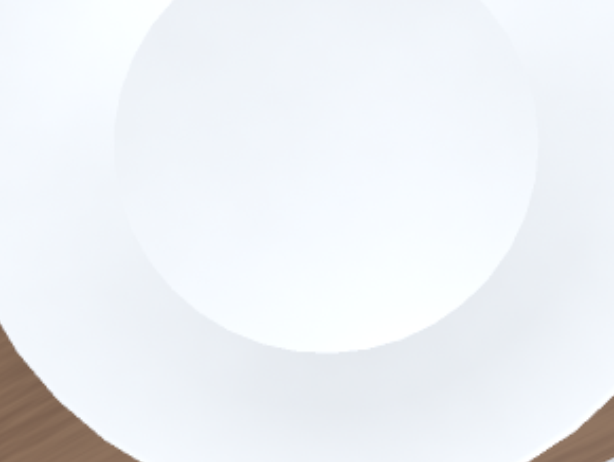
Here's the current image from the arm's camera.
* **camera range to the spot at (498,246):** 34.4 centimetres
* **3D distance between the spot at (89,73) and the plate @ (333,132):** 9.1 centimetres
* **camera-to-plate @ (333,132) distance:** 33.3 centimetres
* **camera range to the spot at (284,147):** 33.5 centimetres
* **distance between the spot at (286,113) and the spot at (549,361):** 13.1 centimetres
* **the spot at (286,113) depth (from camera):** 33.2 centimetres
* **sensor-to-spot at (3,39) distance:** 31.2 centimetres
